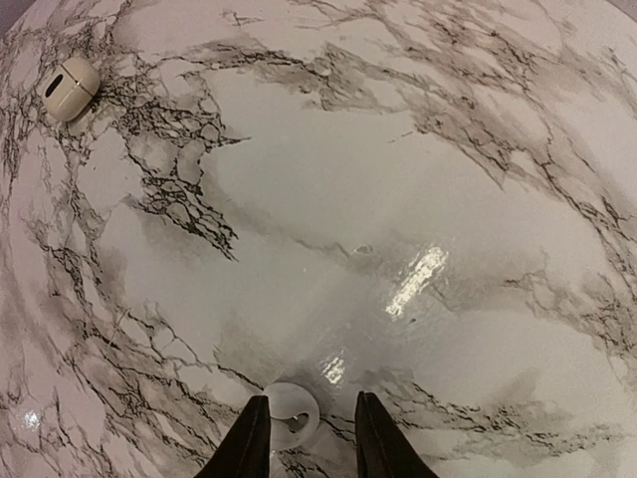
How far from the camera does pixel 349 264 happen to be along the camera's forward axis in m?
0.134

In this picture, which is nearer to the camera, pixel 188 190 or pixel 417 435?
pixel 417 435

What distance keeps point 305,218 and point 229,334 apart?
0.188 feet

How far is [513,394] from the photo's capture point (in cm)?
10.9

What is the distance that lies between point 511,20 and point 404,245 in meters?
0.162

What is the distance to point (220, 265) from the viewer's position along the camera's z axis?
143 millimetres

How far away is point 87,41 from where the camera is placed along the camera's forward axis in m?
0.221

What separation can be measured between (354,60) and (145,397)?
0.637 feet

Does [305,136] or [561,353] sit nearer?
[561,353]

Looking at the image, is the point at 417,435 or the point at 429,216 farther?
the point at 429,216

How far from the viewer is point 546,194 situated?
0.417 ft

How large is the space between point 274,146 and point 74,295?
0.133m

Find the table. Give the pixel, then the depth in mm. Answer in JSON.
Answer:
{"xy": [397, 179], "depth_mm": 140}

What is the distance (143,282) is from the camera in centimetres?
14.7

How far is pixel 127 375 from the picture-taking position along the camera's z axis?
0.137 m

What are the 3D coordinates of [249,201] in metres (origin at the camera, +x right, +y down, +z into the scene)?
(-0.027, -0.015, 0.149)

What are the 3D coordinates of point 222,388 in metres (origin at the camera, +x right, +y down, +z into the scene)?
(-0.036, 0.063, 0.129)

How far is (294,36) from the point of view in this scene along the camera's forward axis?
0.173 m
